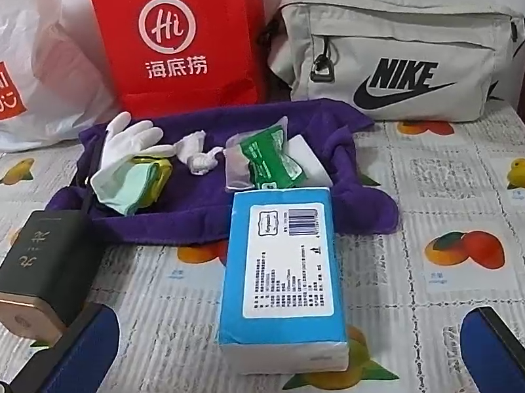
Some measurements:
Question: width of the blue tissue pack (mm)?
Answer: approximately 86 mm

